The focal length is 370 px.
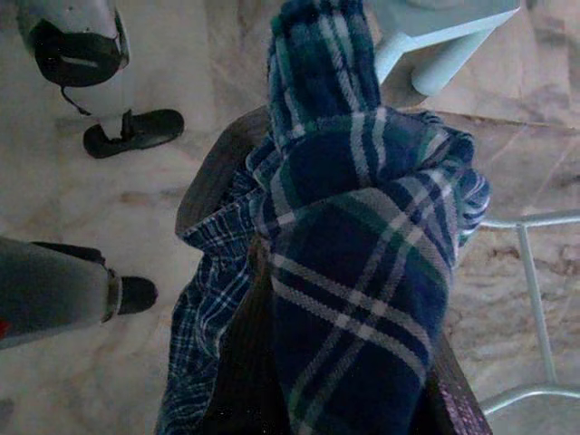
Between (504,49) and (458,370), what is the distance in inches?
45.57

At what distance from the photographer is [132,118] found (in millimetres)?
638

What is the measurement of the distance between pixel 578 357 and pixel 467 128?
0.615 metres

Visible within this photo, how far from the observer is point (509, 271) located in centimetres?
87.7

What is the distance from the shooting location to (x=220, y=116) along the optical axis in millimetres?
748

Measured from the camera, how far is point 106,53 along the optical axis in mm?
377

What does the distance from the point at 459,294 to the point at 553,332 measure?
0.875ft

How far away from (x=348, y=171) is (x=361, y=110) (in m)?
0.011

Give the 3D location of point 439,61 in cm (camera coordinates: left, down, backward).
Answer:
(-32.0, -32.6, -78.1)

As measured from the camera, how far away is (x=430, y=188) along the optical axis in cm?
6.1

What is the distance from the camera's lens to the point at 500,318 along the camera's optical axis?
0.851 m

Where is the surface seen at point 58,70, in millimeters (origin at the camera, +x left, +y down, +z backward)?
(237, -146, -372)

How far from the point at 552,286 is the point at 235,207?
3.377 feet

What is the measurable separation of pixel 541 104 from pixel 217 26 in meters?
0.856

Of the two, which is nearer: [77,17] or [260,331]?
[260,331]

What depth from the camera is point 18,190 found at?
651mm

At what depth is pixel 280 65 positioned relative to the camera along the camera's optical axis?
0.066 meters

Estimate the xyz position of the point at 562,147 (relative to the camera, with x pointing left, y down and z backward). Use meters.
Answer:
(-0.725, -0.175, -0.967)

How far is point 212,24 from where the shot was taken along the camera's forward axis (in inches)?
30.28

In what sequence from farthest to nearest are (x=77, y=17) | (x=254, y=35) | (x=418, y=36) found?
1. (x=254, y=35)
2. (x=418, y=36)
3. (x=77, y=17)

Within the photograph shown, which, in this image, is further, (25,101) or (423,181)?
(25,101)

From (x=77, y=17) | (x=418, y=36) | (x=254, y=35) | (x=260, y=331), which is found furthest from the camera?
(x=254, y=35)
